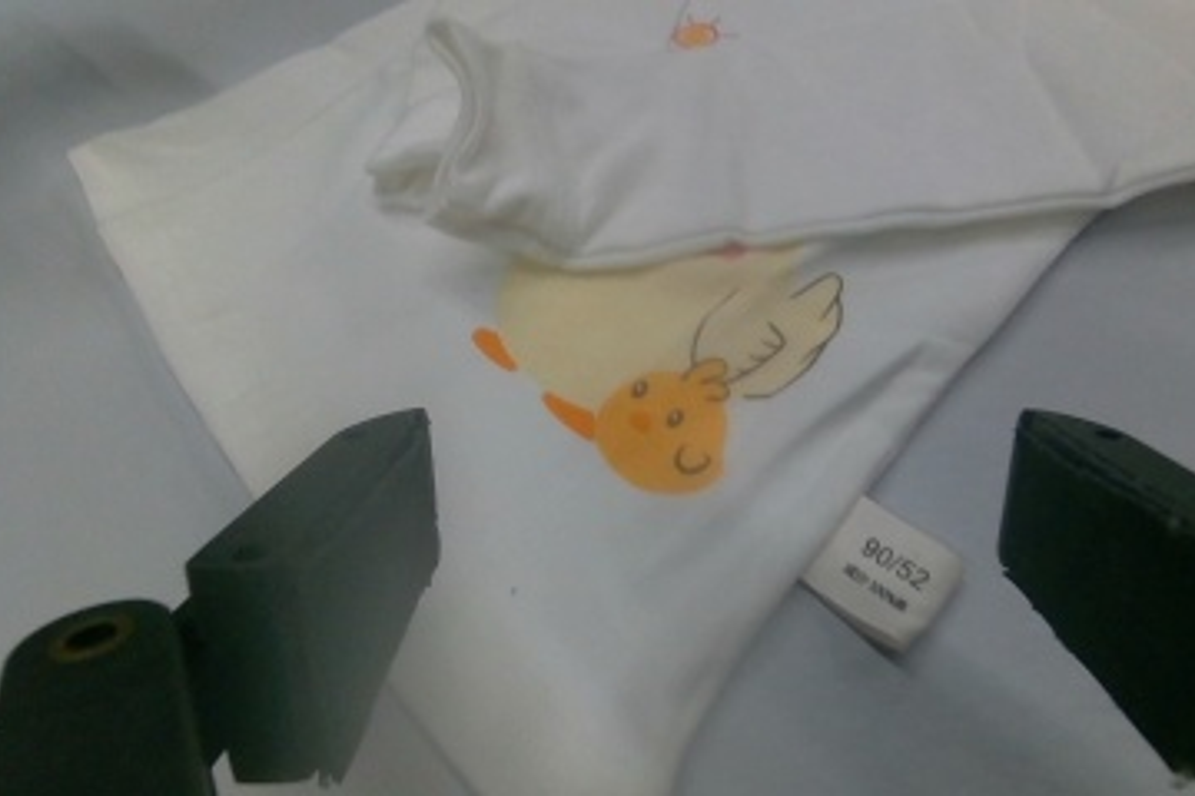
- Looking at the picture, what's the actual width of the size label?
a) 2 centimetres
b) 1 centimetre
- a
- Need depth of the size label from the camera.
a) 14 centimetres
b) 63 centimetres
c) 29 centimetres
- a
